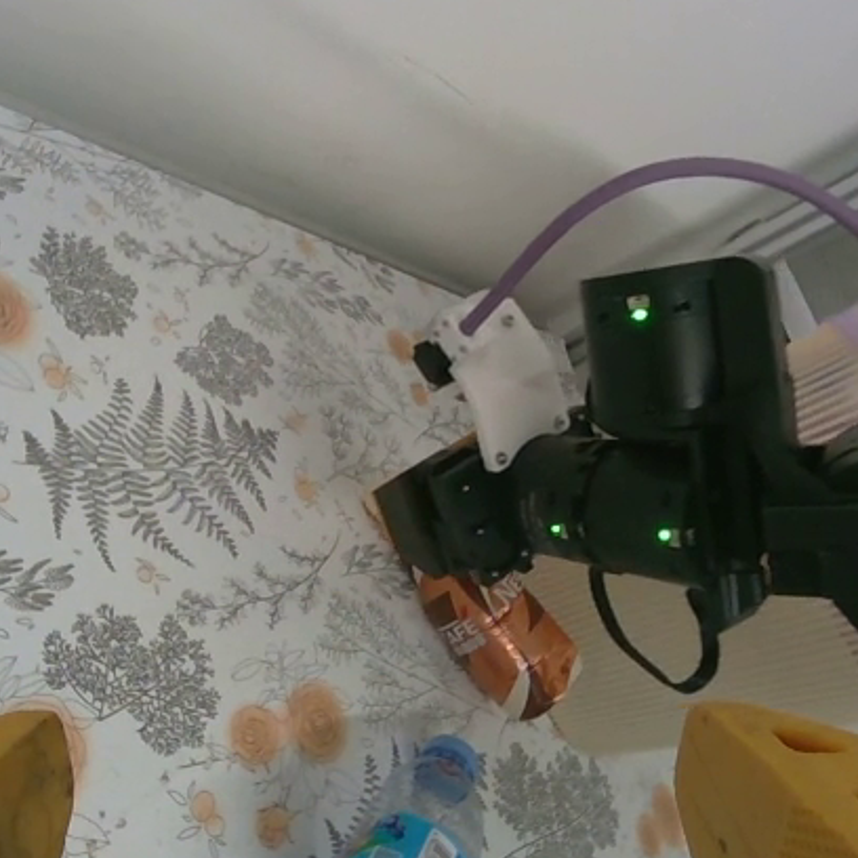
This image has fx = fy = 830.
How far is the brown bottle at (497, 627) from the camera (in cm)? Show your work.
Real size ~ 6.0 cm
Edge pixels: (457, 662), (534, 596)
Apparent size = sqrt((534 - 457)**2 + (662 - 596)**2) = 101 px
Depth = focal length * real size / apparent size = 830 * 6.0 / 101 = 49.3 cm
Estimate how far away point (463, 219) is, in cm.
73.4
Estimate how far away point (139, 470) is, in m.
0.397
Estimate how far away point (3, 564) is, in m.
0.328
